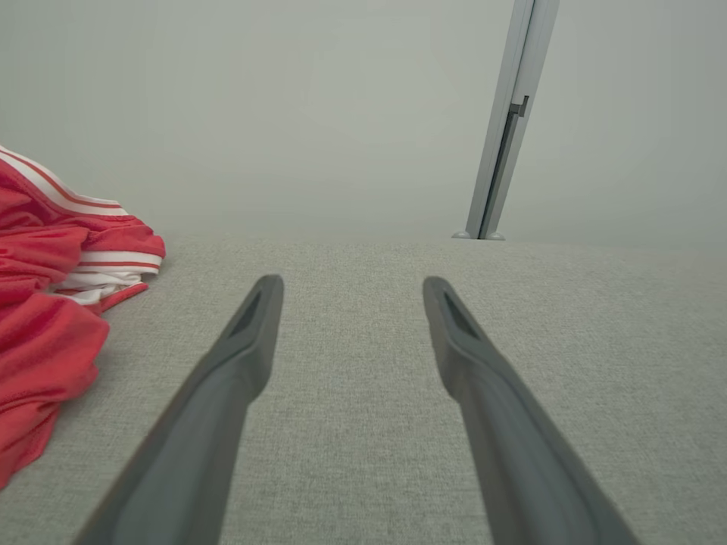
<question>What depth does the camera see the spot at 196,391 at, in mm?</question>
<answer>69</answer>
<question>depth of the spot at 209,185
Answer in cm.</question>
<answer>72.0</answer>
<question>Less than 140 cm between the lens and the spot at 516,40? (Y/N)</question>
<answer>Y</answer>
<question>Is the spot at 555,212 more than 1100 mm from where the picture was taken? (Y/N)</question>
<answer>N</answer>
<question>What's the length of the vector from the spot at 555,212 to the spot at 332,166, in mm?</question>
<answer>453</answer>
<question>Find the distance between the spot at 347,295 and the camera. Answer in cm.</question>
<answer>32.4</answer>
